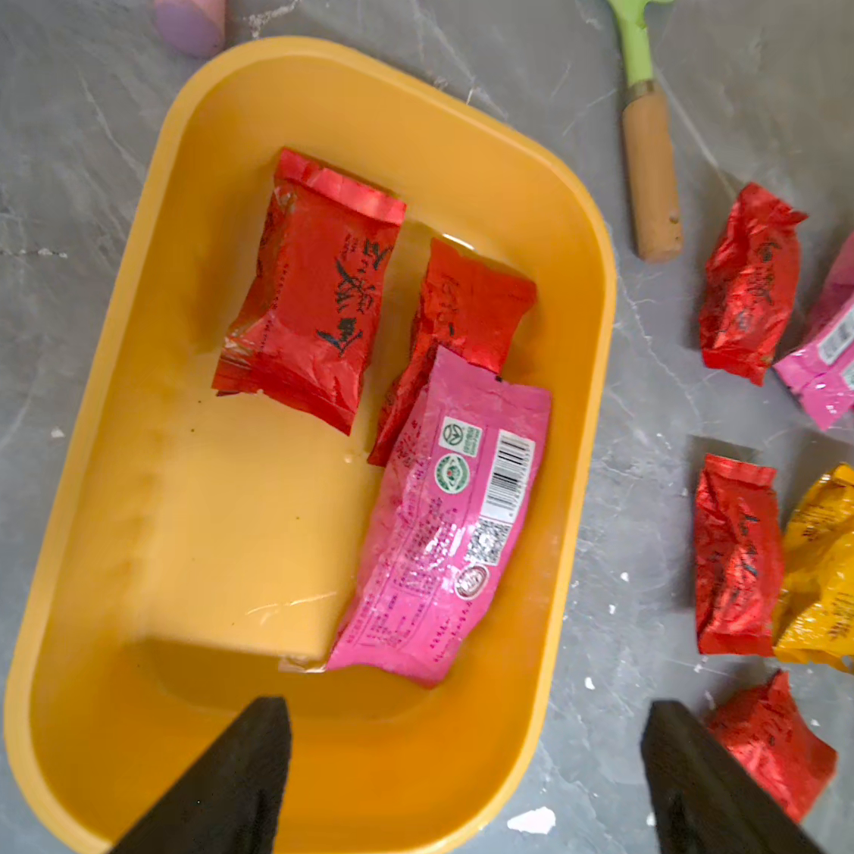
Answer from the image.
> Is the gripper going to be short of the storage box at <215, 511> even after moving 6 cm in the direction it points? Yes or no?
Yes
> How much do the fingers need to go left or right to get in line with the storage box at <215, 511>? (Unit: centimetres) Number only. Positive means right.
-10.0
